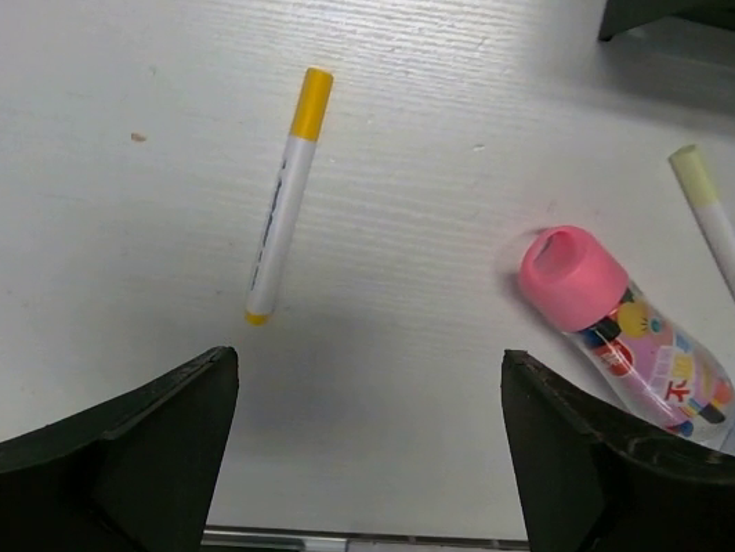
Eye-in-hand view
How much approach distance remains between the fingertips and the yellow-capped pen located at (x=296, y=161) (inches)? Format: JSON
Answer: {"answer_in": 5.1}
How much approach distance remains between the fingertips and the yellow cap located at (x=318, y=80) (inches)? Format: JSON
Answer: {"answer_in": 5.8}
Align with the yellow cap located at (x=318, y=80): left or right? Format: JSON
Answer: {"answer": "left"}
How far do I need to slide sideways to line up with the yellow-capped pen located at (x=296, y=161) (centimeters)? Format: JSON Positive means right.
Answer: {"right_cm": -3.7}
